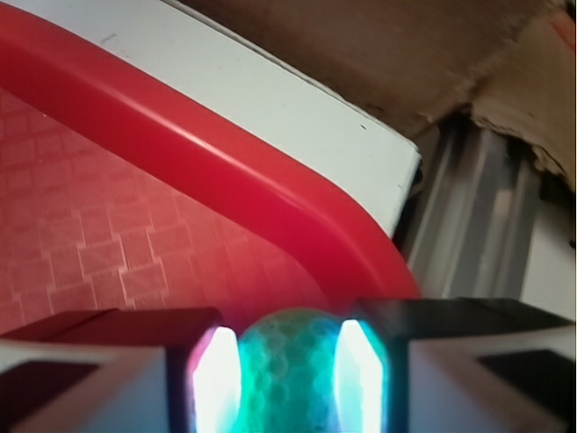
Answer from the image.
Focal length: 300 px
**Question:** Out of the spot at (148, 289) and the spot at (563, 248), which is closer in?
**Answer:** spot at (148, 289)

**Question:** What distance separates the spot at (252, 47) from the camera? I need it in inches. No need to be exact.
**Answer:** 4

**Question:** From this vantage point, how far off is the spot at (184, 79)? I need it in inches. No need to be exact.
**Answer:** 4

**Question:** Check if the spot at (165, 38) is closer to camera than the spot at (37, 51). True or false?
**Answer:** False

